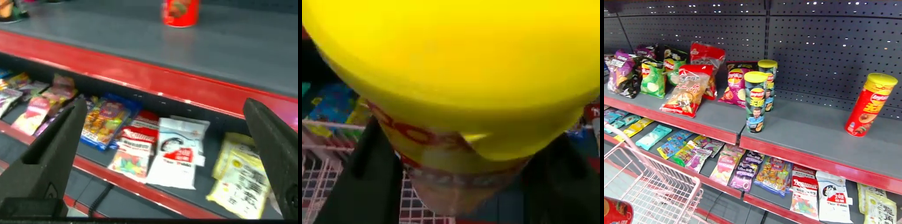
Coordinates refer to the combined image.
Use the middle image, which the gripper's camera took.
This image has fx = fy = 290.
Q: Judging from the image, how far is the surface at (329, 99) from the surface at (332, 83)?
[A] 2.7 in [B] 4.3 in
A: A
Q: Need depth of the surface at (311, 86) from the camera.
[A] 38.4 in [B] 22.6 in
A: A
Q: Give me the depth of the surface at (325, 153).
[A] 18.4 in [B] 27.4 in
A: B
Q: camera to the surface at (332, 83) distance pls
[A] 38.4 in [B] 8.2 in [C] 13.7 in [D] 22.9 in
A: A
